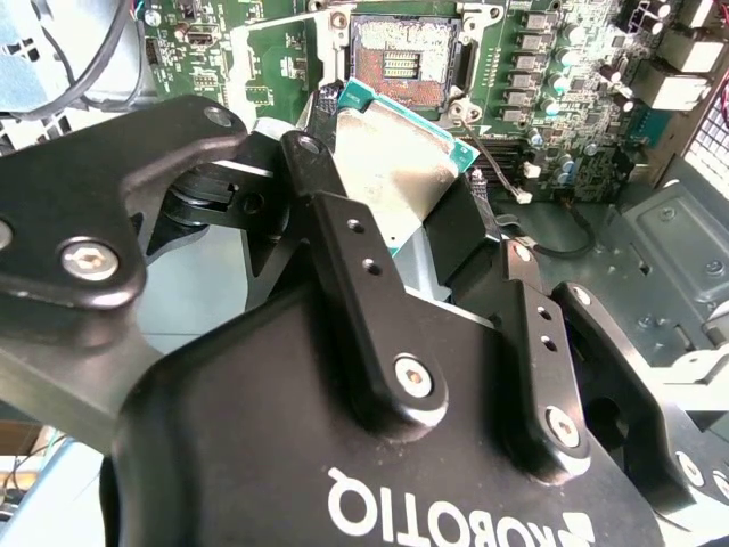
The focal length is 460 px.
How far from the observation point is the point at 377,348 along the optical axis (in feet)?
0.200

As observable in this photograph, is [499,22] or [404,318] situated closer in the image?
[404,318]

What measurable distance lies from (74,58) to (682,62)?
313 mm

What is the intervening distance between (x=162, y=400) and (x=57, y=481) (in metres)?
0.305

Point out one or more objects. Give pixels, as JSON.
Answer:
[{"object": "cpu", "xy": [393, 144]}]

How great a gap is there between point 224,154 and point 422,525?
0.242ft

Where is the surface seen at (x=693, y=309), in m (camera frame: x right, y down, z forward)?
(0.157, 0.018, 0.214)

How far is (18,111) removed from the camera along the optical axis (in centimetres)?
18.6

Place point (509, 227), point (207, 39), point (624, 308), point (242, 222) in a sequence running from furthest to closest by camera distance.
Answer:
point (509, 227)
point (624, 308)
point (207, 39)
point (242, 222)

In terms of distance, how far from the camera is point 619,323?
9.76 inches

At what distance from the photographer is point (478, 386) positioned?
7.3cm

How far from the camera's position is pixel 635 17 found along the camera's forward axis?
0.226 metres

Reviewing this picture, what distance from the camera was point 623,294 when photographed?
0.252 m

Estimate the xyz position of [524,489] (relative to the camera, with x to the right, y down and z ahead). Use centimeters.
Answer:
(2.2, 3.0, 6.2)

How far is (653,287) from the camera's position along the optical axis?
0.775 ft

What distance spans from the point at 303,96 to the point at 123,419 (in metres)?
0.228

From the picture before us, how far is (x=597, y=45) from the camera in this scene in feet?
0.777

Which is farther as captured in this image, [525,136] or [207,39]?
[525,136]
